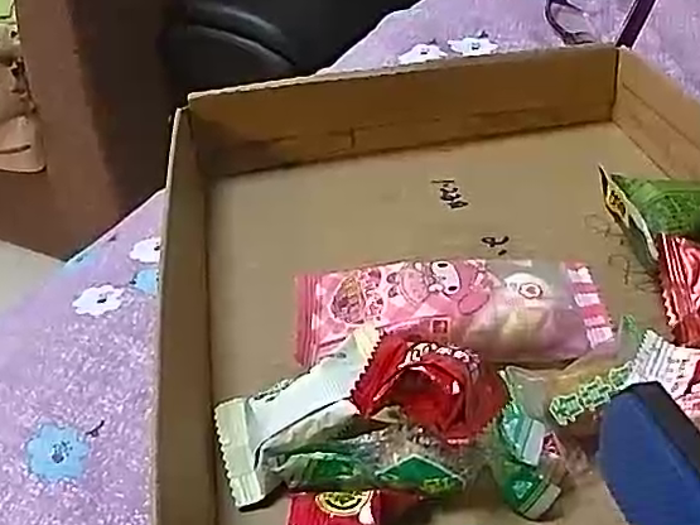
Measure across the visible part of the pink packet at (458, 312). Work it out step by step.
Real span ≈ 9.7 cm
Edge pixels: (296, 314), (608, 311)
Span in the image = √((608 − 296)² + (314 − 311)²) = 312 px
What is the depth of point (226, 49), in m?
1.370
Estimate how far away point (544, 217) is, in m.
0.285
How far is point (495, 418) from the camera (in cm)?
17.7
